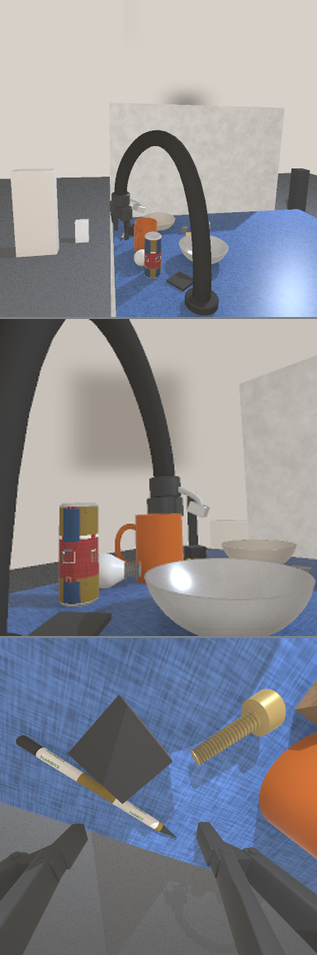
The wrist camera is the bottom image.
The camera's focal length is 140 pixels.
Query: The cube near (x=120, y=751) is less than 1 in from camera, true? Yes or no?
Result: No
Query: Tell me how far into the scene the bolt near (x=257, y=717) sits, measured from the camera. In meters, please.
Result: 0.076
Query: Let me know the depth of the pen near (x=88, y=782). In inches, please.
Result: 3.9
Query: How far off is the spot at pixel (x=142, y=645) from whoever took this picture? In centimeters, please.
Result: 7.6
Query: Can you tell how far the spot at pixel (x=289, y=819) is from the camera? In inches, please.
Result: 3.5
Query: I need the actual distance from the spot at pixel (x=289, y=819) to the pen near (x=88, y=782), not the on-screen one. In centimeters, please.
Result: 13.7
